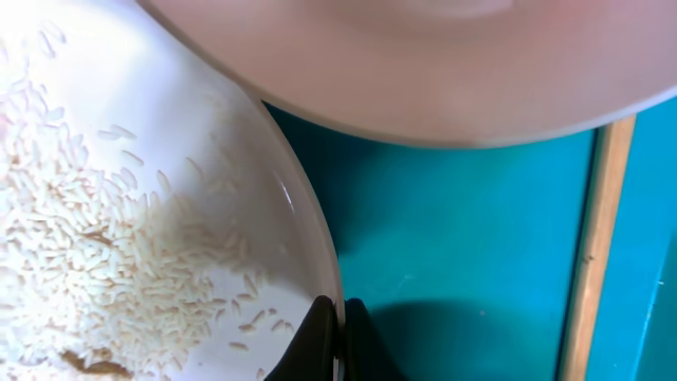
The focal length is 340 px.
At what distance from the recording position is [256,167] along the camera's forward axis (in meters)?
0.101

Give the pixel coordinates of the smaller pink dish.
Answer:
[423,64]

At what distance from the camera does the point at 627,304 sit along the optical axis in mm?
117

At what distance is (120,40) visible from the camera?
0.300ft

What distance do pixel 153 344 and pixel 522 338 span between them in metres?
0.132

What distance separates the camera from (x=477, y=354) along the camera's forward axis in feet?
0.420

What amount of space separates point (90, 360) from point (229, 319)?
0.184ft

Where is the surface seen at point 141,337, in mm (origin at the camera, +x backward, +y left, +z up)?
(-119, 70, -51)

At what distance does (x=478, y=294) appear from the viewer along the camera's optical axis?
11.9 cm

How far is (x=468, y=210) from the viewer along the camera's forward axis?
0.355 feet

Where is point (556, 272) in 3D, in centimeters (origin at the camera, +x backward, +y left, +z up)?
(-11.5, -7.3, -2.7)

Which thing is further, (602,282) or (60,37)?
(602,282)

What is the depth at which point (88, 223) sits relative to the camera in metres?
0.108

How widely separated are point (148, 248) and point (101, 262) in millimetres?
18

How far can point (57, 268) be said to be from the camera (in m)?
0.113

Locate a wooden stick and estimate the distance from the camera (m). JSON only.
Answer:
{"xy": [598, 243], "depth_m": 0.109}

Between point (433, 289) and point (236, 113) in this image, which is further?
point (433, 289)
